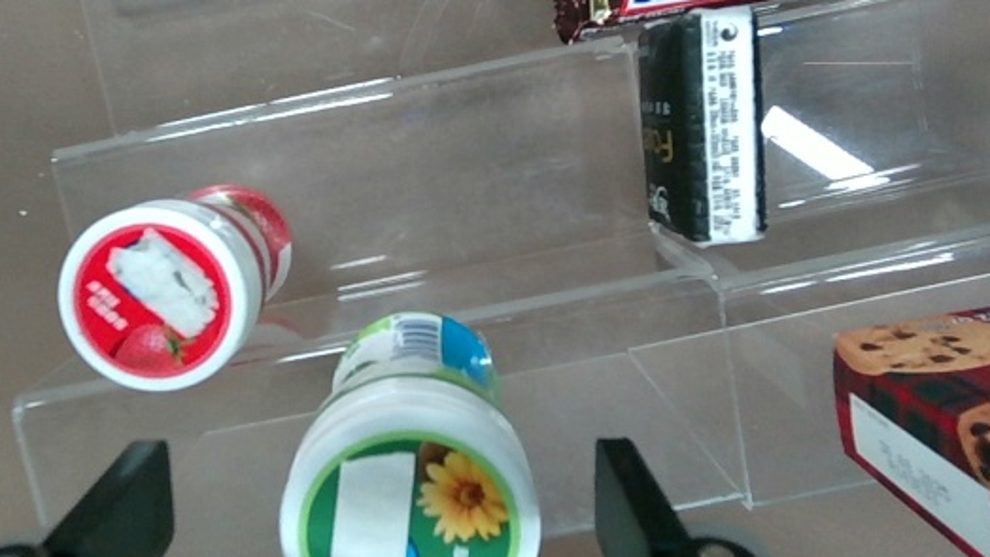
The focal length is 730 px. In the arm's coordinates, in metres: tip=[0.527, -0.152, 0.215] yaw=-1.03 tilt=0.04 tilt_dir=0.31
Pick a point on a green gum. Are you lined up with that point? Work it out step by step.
Green gum: at (410, 514)
Going straight down, the gripper lands at: (386, 447)
Offset right in the picture ≈ 0.005 m
Offset up in the picture ≈ -0.010 m
Picture right, in the arm's axes = (cos(yaw), sin(yaw)) = (cos(-1.03), sin(-1.03)) = (0.515, -0.857)
Picture up, in the arm's axes = (-sin(yaw), cos(yaw)) = (0.857, 0.515)
Move = offset right × picture right + offset up × picture up = 0.005 × (0.515, -0.857) + (-0.010) × (0.857, 0.515) = (-0.006, -0.009) m
Target = tip + move = (0.527, -0.152) + (-0.006, -0.009) = (0.521, -0.161) m
Distance to move = √((-0.006)² + (-0.009)²) = 0.011 m
Lined up (within 0.02 m)? 0.011 < 0.02, so yes
